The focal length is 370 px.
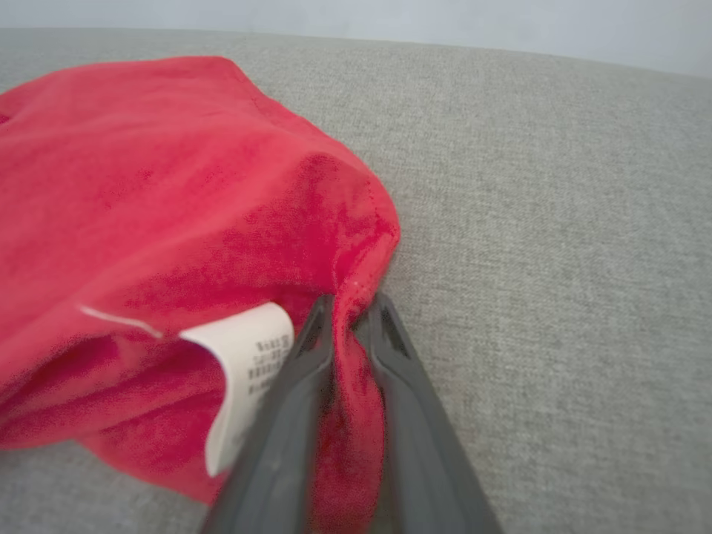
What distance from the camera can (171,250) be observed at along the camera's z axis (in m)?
0.082

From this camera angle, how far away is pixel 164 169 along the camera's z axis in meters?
0.107

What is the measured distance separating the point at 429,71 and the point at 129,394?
19.3 cm

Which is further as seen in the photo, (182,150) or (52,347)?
(182,150)

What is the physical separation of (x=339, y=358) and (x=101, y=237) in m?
0.071

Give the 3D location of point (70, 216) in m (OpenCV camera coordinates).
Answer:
(-0.078, -0.014, 0.100)

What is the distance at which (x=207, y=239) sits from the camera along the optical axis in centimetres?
8.4

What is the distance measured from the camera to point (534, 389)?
8.8cm

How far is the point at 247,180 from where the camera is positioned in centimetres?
10.2

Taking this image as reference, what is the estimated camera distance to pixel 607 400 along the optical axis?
85 mm

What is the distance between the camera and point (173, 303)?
0.079m

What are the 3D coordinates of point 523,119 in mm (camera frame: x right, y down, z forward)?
(73, -64, 160)

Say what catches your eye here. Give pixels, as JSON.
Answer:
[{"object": "white label", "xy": [246, 363]}]

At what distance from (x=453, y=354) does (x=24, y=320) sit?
107mm

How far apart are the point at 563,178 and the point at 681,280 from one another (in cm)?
5.2

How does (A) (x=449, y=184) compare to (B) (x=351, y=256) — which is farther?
(A) (x=449, y=184)

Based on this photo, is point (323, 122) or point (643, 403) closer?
point (643, 403)

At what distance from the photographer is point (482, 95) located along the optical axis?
17.5 cm
